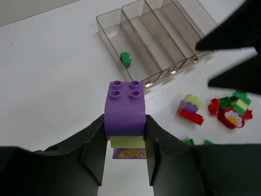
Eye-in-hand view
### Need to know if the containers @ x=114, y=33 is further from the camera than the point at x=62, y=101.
yes

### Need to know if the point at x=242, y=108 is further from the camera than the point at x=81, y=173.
yes

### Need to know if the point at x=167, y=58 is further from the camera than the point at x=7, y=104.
yes

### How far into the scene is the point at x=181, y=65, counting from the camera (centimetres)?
The point at x=181, y=65 sits about 45cm away.

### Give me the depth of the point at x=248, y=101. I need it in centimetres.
It's about 45cm away.

